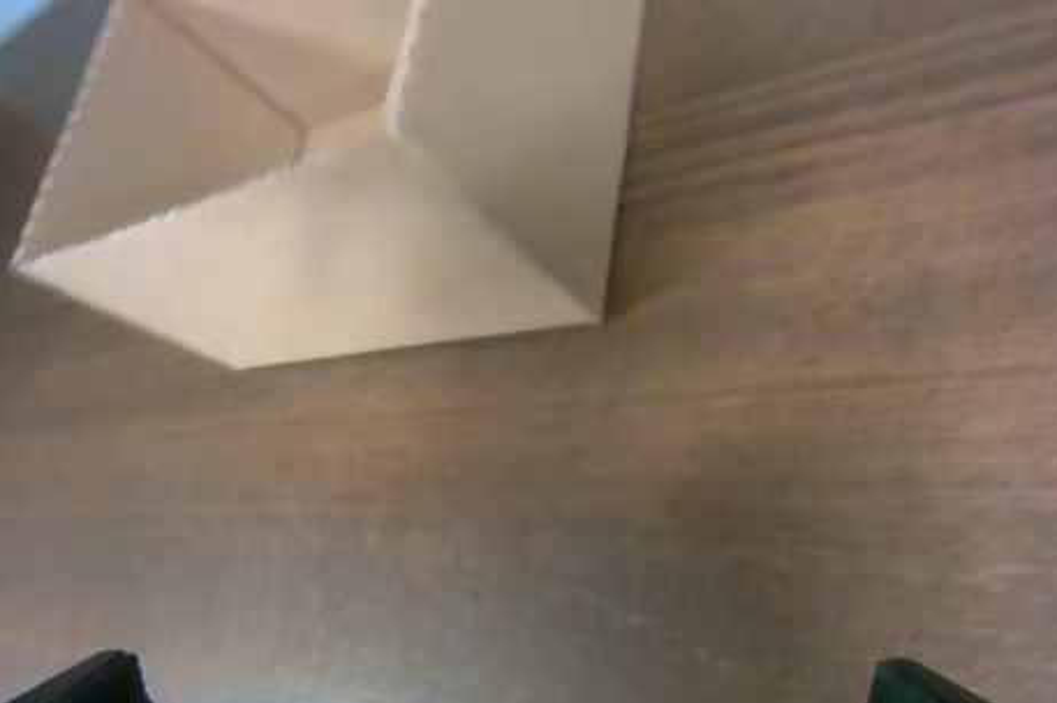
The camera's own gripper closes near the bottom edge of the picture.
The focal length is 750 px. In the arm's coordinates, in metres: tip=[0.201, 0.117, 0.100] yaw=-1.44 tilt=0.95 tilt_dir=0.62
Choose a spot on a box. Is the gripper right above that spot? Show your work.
Box: pixel (327, 193)
Going straight down, the gripper lands at: (766, 697)
Gap right in the image ≈ -0.067 m
Gap up in the image ≈ 0.117 m
Image right, in the arm's axes = (cos(yaw), sin(yaw)) = (cos(-1.44), sin(-1.44)) = (0.130, -0.991)
Image up, in the arm's axes = (-sin(yaw), cos(yaw)) = (0.991, 0.130)
Move = gap right × image right + gap up × image up = -0.067 × (0.130, -0.991) + 0.117 × (0.991, 0.130) = (0.107, 0.082) m
Target = tip + move = (0.201, 0.117) + (0.107, 0.082) = (0.308, 0.199) m
Distance to move = √(0.107² + 0.082²) = 0.135 m
Lined up (within 0.02 m)? 0.135 ≥ 0.02, so no
